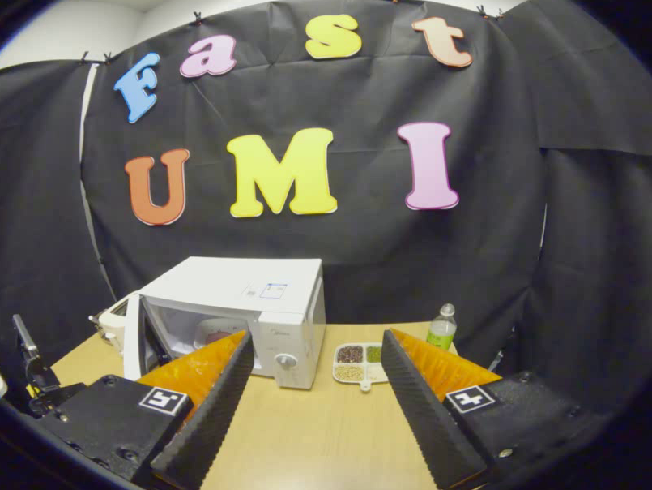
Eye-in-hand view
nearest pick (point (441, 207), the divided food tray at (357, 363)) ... The divided food tray at (357, 363)
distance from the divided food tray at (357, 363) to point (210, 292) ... 15.9 in
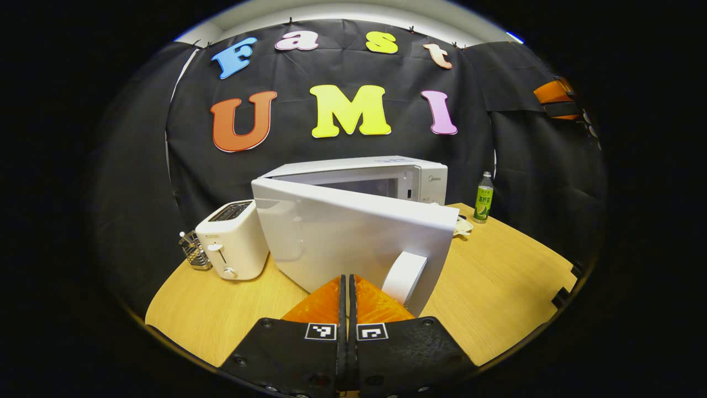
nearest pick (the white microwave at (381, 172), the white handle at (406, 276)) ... The white handle
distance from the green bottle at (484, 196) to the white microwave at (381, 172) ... 16.4 in
